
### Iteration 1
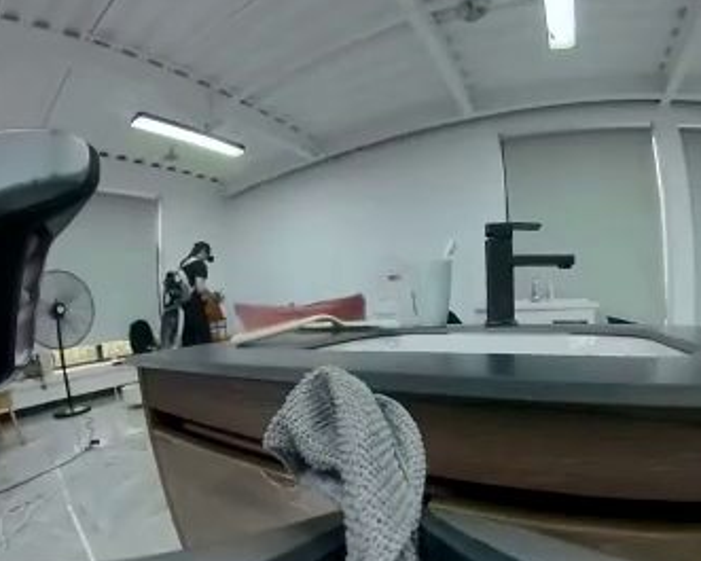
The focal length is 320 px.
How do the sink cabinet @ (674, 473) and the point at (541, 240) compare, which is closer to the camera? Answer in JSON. {"estimate": "sink cabinet @ (674, 473)"}
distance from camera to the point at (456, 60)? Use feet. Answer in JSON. {"estimate_ft": 8.1}
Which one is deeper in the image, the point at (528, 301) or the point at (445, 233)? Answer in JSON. {"estimate": "point at (445, 233)"}

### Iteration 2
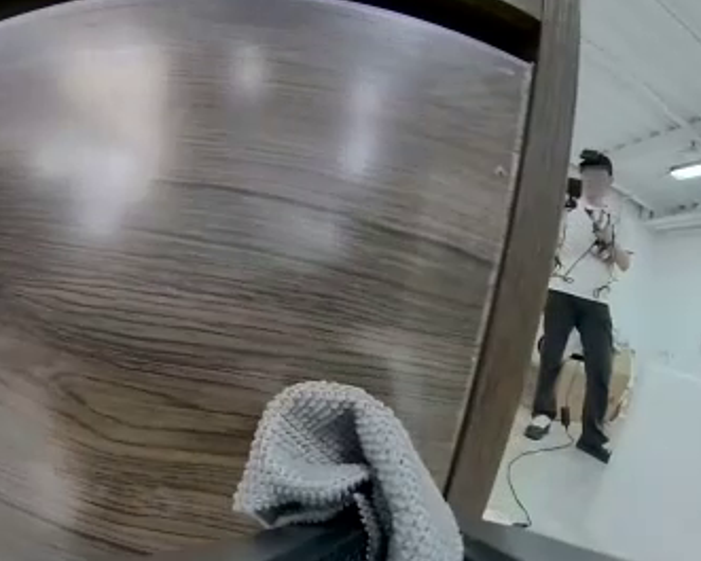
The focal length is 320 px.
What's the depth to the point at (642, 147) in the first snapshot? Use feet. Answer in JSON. {"estimate_ft": 7.6}

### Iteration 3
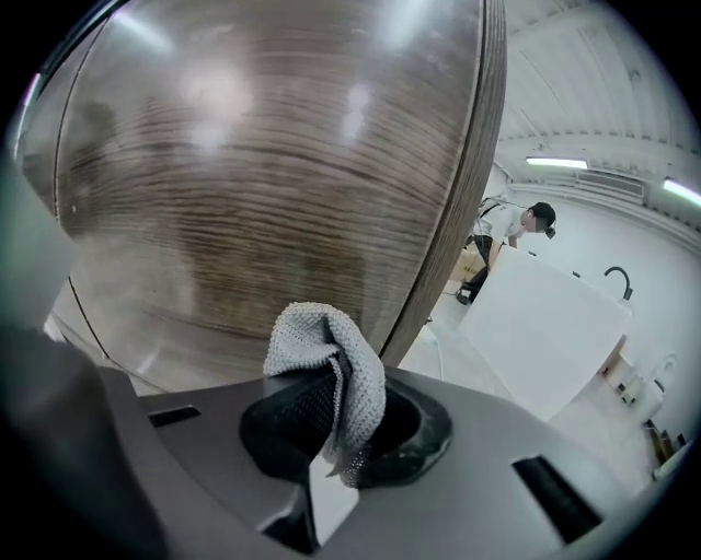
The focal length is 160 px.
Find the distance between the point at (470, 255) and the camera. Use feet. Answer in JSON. {"estimate_ft": 6.9}
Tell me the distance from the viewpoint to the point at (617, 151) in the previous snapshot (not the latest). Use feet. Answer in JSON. {"estimate_ft": 9.5}
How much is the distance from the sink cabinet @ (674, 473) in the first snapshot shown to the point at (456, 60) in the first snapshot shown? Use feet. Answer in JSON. {"estimate_ft": 10.4}
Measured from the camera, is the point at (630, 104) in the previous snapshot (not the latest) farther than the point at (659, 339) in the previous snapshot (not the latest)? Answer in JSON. {"estimate": false}
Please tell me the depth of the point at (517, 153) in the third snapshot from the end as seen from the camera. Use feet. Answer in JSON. {"estimate_ft": 9.7}
